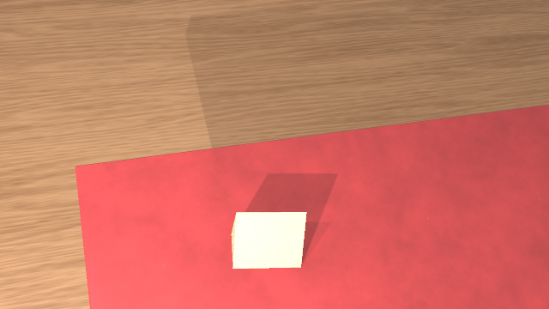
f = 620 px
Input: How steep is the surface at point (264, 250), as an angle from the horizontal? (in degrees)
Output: 53
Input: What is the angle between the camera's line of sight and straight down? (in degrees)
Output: 33
